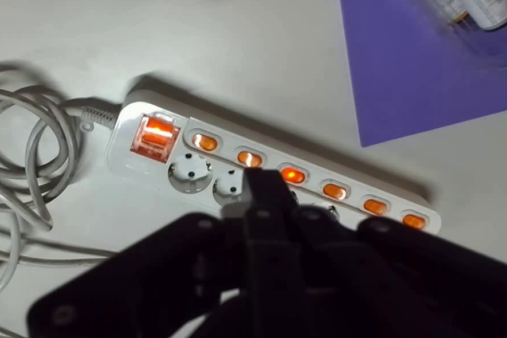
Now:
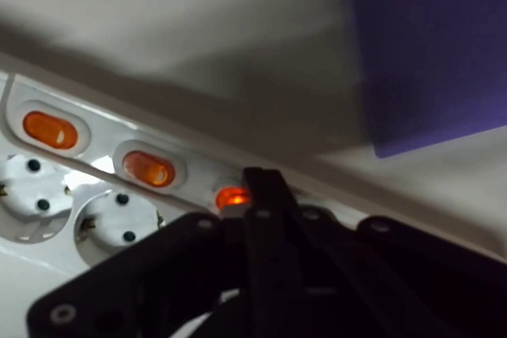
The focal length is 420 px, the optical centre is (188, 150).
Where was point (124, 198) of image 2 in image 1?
[232, 171]
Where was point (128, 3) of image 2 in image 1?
[235, 71]
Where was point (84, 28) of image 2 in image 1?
[211, 84]
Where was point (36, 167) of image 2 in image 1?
[189, 156]
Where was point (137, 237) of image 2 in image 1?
[236, 190]
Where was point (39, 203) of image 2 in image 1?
[189, 173]
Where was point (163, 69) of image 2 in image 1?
[250, 103]
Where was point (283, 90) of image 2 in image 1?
[313, 113]
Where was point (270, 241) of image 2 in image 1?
on the gripper
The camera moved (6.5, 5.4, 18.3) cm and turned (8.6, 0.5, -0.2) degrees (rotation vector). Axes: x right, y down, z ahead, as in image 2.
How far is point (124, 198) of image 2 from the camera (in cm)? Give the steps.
Match in image 1: (232, 171)
Lens distortion: small
Without the rotation = (232, 171) rotated by (-8.6, -0.5, 0.2) degrees = (229, 235)
Shift in x = 229 - 124 = 105 px
Pixels from centre = 229 - 188 = 41 px
Depth = (focal length * move right - pixels from centre * move ahead) / shift = (420 * 6.5 - 41 * 18.3) / 105 = (2730 - 750.3) / 105 = 1979.7 / 105 = 18.9 cm
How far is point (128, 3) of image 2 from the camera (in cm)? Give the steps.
Match in image 1: (235, 71)
Lens distortion: small
Without the rotation = (235, 71) rotated by (-8.6, -0.5, 0.2) degrees = (231, 135)
Shift in y = 135 - 3 = 132 px
Pixels from centre = 135 - 150 = -15 px
Depth = (focal length * move down - pixels from centre * move ahead) / shift = (420 * 5.4 - (-15) * 18.3) / 132 = (2268 - (-274.5)) / 132 = 2542.5 / 132 = 19.3 cm
